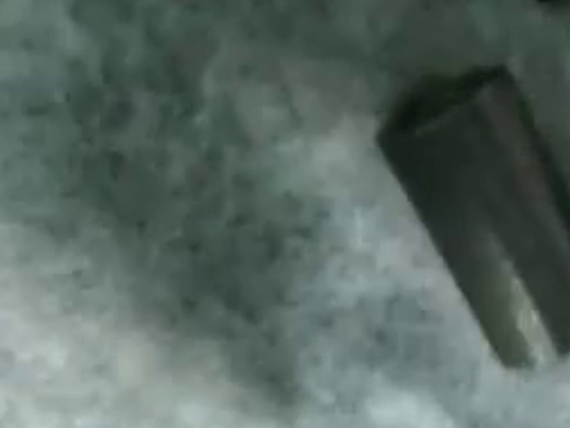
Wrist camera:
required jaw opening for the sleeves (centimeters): 2
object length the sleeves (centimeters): 4
